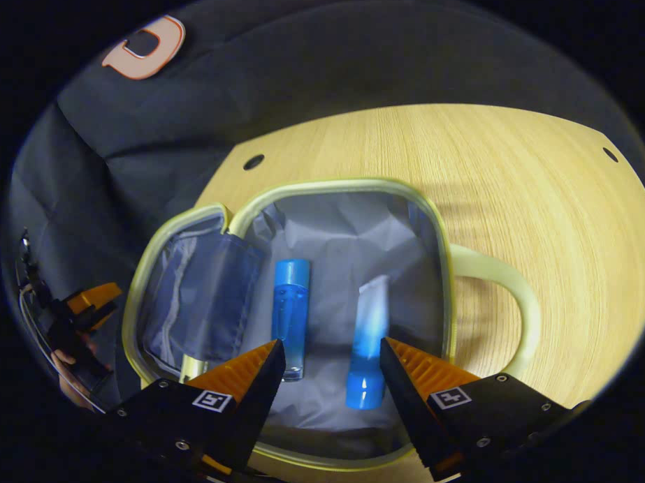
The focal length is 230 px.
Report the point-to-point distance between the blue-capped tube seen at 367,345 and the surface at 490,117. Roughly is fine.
Around 18 inches.

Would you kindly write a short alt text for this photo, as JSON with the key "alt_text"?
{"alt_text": "Wrist-camera view of two gripper fingers above an open, grey-lined case with a pale yellow rim on a wooden table"}

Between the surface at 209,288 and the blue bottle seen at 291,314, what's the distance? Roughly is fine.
It's about 4 inches.

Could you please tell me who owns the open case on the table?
Can't tell from the photo.

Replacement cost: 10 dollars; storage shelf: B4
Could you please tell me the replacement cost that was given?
The replacement cost given is 10 dollars.

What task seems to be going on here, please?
Packing or unpacking a case

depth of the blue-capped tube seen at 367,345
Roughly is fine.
It's roughly 6 inches from the lens.

